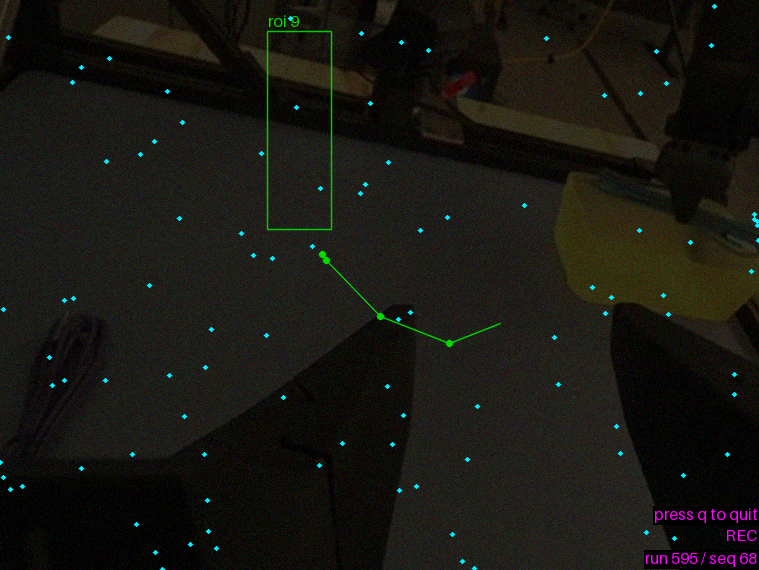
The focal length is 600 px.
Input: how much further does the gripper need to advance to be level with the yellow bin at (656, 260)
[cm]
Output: 37.7
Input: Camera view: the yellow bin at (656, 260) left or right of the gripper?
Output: right
